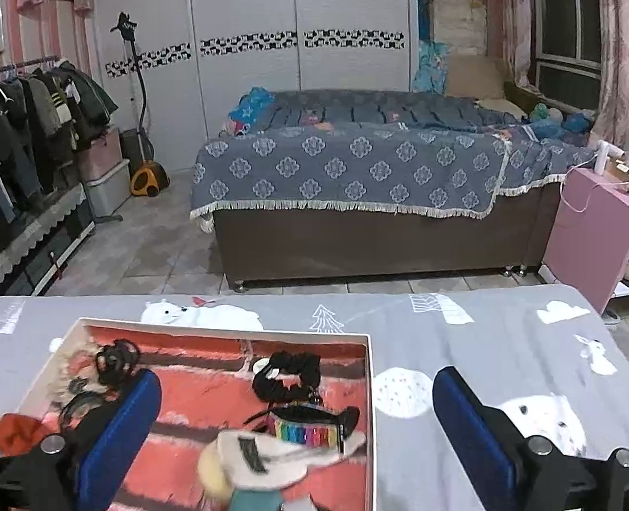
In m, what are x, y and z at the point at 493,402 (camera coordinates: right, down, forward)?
(0.164, 0.130, 0.269)

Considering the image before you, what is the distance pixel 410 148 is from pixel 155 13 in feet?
9.234

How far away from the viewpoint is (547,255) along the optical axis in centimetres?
155.1

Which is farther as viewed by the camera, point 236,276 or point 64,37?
point 64,37

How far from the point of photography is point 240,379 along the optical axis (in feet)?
1.032

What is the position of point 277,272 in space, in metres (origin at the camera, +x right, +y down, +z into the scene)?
(-0.164, 0.074, 1.562)

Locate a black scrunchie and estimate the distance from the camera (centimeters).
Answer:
(288, 373), 30.5 centimeters

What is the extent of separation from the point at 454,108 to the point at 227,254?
2146 millimetres

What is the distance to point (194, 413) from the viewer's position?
280 millimetres

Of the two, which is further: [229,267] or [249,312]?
[229,267]

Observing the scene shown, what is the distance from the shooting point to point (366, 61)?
282.4 cm

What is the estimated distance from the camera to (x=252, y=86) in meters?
2.909

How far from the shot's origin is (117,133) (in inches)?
100.26

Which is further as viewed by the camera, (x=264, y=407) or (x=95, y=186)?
(x=95, y=186)

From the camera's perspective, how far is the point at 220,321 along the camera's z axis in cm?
38.1

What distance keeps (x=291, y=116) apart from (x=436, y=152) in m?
1.398

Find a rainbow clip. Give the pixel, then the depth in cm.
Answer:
(308, 435), 23.8 cm

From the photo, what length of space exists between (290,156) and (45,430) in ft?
3.915

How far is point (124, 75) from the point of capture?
2.699 meters

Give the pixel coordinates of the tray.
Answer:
(371, 427)
